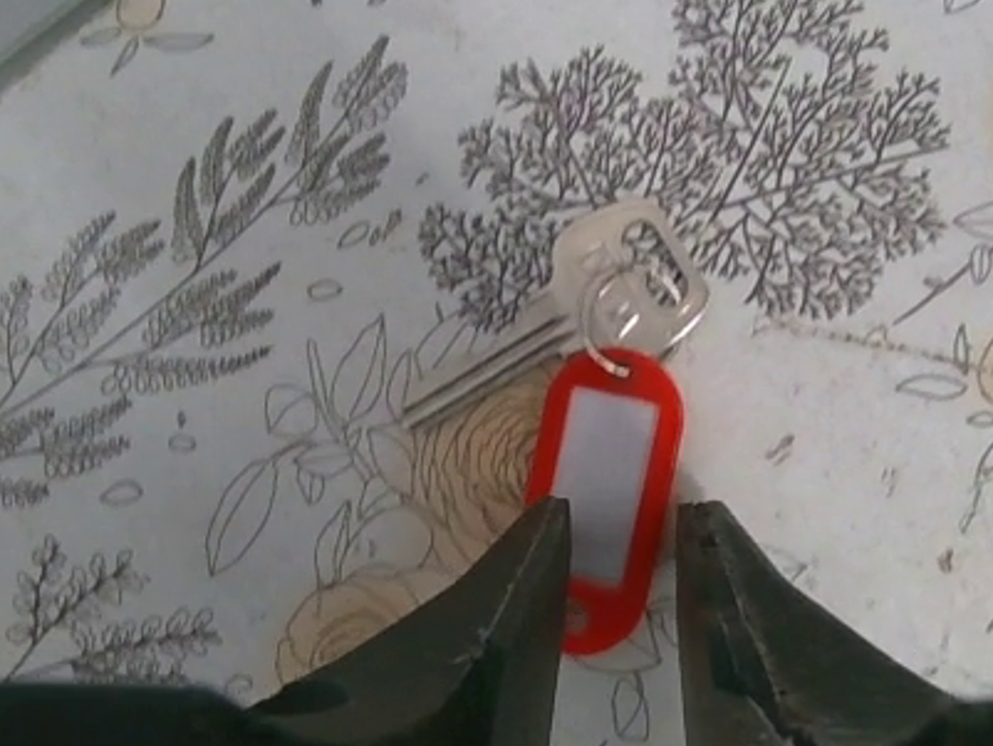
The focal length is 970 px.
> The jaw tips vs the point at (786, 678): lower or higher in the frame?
In the frame, the jaw tips appear higher than the point at (786, 678).
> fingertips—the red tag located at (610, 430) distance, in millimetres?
Looks like 14 millimeters.
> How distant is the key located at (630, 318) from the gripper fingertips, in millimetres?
Close to 31 millimeters.
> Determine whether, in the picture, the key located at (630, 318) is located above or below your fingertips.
The key located at (630, 318) appears above the fingertips in the picture.
